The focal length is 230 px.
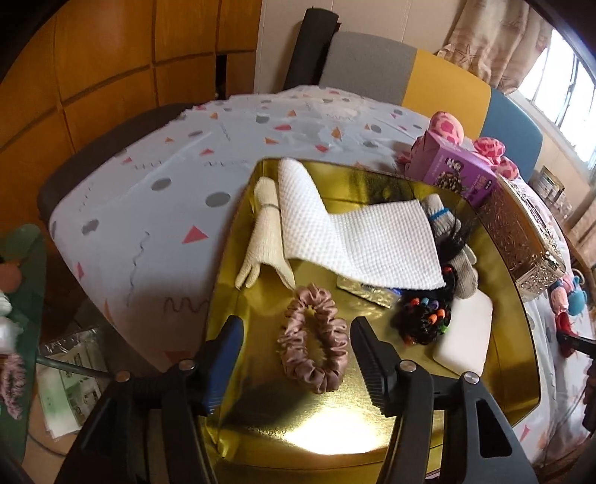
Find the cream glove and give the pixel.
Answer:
(266, 238)

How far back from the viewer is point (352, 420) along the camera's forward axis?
0.13 meters

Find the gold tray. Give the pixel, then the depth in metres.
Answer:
(372,436), 0.123 metres

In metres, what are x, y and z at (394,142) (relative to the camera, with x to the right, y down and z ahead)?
(0.224, -0.269, 0.437)

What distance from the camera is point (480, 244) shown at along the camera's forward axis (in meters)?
0.21

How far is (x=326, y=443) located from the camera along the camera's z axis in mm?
119

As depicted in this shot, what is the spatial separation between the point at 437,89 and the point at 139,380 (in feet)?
3.75

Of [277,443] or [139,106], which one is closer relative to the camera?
[277,443]

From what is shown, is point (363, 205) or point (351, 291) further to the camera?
point (363, 205)

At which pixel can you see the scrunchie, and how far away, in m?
[314,339], 0.162 m

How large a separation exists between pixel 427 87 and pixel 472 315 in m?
0.98

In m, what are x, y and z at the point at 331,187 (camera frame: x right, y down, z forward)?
(0.041, -0.084, 0.255)

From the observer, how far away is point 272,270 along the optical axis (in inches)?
7.93

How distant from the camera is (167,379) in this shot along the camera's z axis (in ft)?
0.21

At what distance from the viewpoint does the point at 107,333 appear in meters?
0.15

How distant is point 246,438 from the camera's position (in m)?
0.12

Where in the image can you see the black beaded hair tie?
(422, 319)

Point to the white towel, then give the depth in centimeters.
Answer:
(357, 238), 19.5 centimeters

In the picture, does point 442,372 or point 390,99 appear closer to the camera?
point 442,372

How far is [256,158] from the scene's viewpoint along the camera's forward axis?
323 mm

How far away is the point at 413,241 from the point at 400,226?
2.0cm

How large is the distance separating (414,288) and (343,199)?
0.14m
